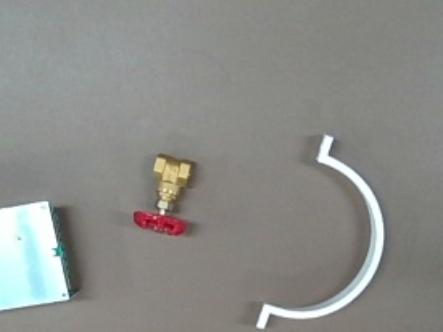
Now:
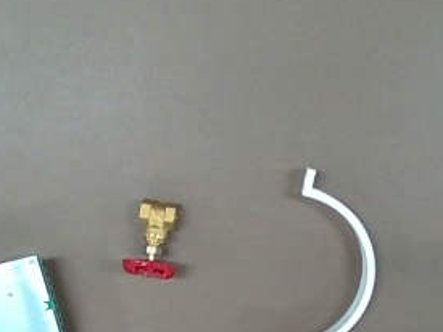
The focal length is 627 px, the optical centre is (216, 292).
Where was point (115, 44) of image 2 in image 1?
out of view
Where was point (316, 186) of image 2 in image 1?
[332, 153]
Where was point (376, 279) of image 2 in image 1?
[383, 252]
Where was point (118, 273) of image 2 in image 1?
[128, 225]
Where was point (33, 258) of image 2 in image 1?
[44, 204]
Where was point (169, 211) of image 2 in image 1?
[184, 168]
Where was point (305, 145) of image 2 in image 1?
[324, 112]
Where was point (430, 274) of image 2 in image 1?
[438, 251]
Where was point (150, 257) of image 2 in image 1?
[161, 211]
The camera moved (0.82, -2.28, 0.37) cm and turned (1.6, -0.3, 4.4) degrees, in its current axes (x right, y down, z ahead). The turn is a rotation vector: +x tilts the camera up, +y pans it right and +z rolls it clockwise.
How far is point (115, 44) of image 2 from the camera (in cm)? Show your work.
In image 1: out of view, so can't triangulate
Depth ≈ 58.8 cm
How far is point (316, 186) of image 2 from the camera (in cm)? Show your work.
In image 1: (332, 153)
Lens distortion: small
With the camera's turn undone = (332, 153) rotated by (-1.6, 0.3, -4.4) degrees = (324, 163)
Shift in y = 163 - 186 = -23 px
Pixels from centre = 163 - 292 = -129 px
Depth = (focal length * move down - pixels from centre * move ahead) / shift = (627 * (-2.28) - (-129) * 0.37) / (-23) = (-1429.56 - (-47.73)) / (-23) = -1381.83 / (-23) = 60.1 cm
